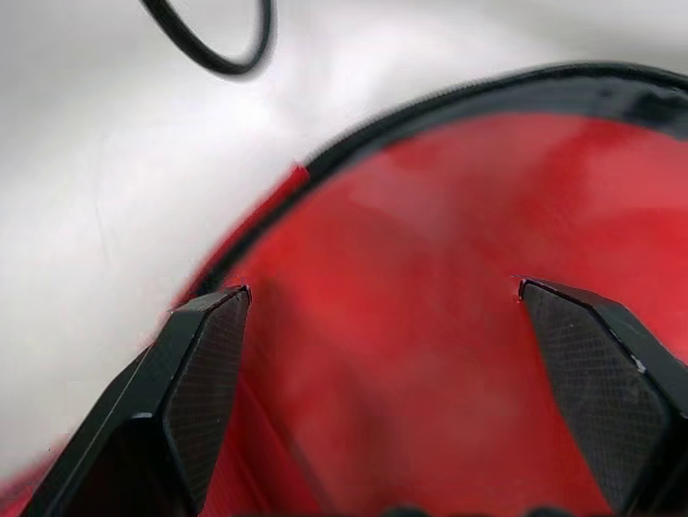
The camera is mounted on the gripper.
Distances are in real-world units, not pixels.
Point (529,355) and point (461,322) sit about 16 millimeters from each other.
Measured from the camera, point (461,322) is 103 millimeters away.
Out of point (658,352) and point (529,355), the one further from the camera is point (529,355).
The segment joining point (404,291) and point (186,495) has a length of 66 millimeters.
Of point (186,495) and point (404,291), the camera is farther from point (404,291).
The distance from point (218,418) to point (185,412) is 14 millimeters.
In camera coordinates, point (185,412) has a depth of 64 millimeters.
